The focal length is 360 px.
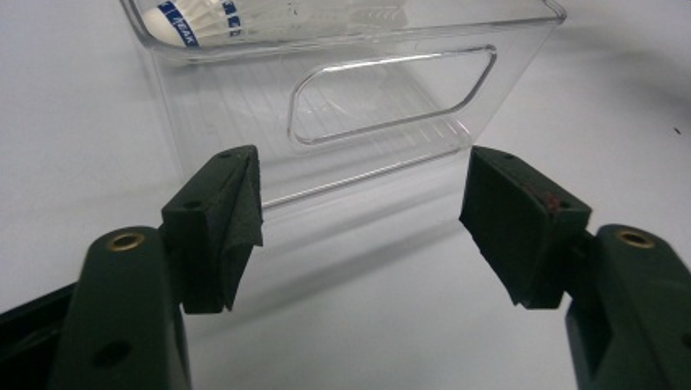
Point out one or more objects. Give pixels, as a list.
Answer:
- white shuttlecock [196,12]
- clear plastic tray [392,97]

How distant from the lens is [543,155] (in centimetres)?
21.6

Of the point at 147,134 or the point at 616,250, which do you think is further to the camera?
the point at 147,134

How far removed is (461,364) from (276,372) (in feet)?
0.225

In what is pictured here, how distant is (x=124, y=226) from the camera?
5.40 inches

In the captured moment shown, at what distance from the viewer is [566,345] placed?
0.147 m

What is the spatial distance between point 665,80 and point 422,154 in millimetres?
287

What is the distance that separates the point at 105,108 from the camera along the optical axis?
0.168 metres

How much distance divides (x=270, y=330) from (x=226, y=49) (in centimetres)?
9.3

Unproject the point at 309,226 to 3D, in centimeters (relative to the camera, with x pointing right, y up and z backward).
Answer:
(-1.6, -1.3, -15.4)

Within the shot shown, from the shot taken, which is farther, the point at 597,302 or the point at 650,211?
the point at 650,211

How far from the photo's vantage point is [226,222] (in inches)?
3.20

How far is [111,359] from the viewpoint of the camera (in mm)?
50

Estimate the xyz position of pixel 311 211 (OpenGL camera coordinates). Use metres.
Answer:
(-0.015, -0.007, -0.159)

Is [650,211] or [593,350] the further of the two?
[650,211]

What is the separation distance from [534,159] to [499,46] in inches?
4.00

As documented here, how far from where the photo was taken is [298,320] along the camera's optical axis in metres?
0.130

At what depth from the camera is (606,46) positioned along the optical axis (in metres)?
0.335
